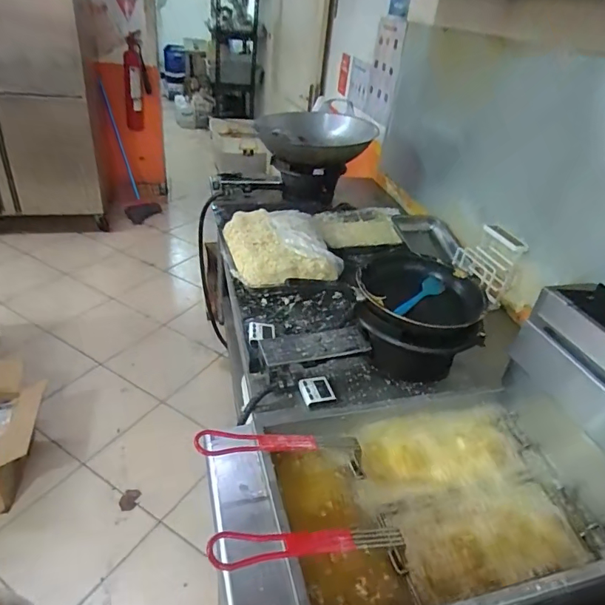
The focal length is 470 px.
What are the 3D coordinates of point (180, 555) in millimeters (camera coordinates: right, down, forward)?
(-389, 804, 1482)

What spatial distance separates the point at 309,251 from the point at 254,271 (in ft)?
0.567

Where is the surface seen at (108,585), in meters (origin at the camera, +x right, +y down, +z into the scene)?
(-0.586, 0.853, 1.408)

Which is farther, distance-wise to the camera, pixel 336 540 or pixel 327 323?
pixel 327 323

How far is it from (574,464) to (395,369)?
40.4cm

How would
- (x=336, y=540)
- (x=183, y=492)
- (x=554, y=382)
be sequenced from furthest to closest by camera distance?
1. (x=183, y=492)
2. (x=554, y=382)
3. (x=336, y=540)

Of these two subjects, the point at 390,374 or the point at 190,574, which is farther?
the point at 190,574

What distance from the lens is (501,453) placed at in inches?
35.95

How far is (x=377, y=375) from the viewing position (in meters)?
1.099

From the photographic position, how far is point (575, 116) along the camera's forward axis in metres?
1.425

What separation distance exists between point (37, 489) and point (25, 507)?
6.7 cm

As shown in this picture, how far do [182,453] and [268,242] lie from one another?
3.090ft

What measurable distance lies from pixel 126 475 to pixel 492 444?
136.8 cm

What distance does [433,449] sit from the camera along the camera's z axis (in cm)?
88.9

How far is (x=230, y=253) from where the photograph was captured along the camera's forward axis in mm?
1438

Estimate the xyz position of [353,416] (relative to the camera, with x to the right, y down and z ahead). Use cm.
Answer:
(10.0, 22.3, 91.2)

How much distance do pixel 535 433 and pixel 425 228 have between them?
33.64 inches

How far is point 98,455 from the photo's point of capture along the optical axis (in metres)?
1.782

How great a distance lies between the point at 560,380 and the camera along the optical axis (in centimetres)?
93.5

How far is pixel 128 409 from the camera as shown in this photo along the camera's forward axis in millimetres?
1966

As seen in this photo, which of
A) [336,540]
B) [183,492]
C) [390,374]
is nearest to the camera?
[336,540]

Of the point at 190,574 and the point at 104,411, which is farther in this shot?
the point at 104,411

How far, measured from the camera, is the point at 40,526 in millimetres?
1549
